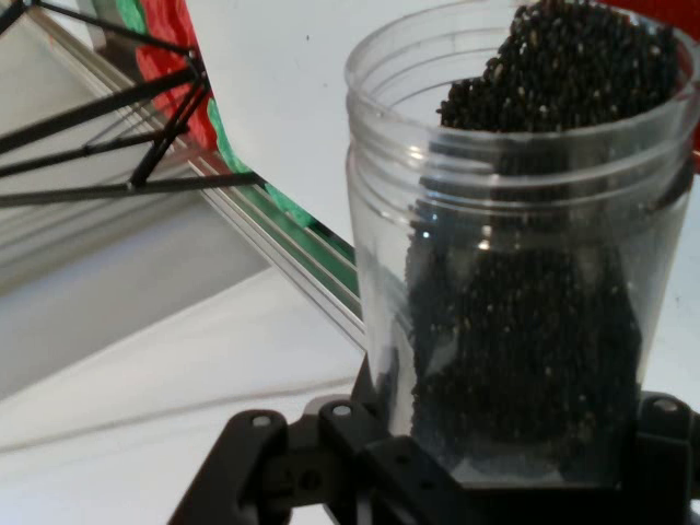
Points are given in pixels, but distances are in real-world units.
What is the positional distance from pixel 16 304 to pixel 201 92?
390mm

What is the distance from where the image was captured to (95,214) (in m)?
1.062

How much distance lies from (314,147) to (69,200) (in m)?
0.329

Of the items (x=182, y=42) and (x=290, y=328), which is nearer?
(x=290, y=328)

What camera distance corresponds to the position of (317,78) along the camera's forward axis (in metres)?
0.518

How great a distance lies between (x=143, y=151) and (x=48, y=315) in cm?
37.4

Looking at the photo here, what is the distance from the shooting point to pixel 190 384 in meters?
0.776

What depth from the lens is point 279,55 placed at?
560 millimetres

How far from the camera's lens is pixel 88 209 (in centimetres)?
107.4

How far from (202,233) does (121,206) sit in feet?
0.545

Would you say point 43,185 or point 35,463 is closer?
point 35,463

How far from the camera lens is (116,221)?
3.428 feet

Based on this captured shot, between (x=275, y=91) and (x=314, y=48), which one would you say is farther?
(x=275, y=91)

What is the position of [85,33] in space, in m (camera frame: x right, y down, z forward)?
(-0.465, -0.403, 1.173)

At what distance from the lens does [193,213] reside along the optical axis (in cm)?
105.7

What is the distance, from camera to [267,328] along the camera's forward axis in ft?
2.734

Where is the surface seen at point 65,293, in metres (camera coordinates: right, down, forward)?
(-0.398, 0.044, 0.930)
